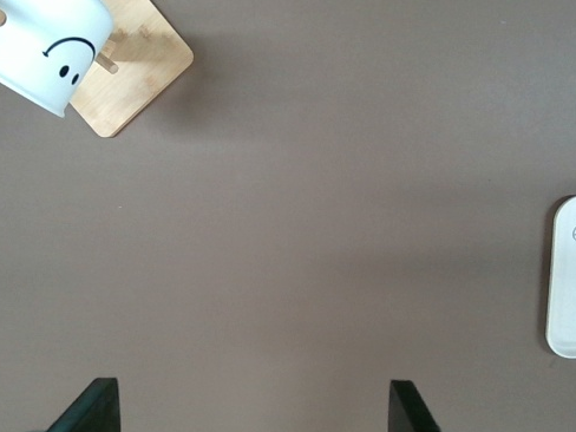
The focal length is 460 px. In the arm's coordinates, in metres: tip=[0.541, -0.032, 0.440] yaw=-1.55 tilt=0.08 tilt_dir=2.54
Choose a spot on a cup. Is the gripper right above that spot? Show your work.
Cup: pixel (19, 26)
Where the gripper would land: (291, 227)
Error right in the image ≈ -0.164 m
Error up in the image ≈ 0.176 m
Image right, in the arm's axes = (cos(yaw), sin(yaw)) = (cos(-1.55), sin(-1.55)) = (0.021, -1.000)
Image up, in the arm's axes = (-sin(yaw), cos(yaw)) = (1.000, 0.021)
Move = error right × image right + error up × image up = -0.164 × (0.021, -1.000) + 0.176 × (1.000, 0.021) = (0.173, 0.168) m
Target = tip + move = (0.541, -0.032) + (0.173, 0.168) = (0.714, 0.136) m
Distance to move = √(0.173² + 0.168²) = 0.241 m
Lined up (within 0.02 m)? 0.241 ≥ 0.02, so no
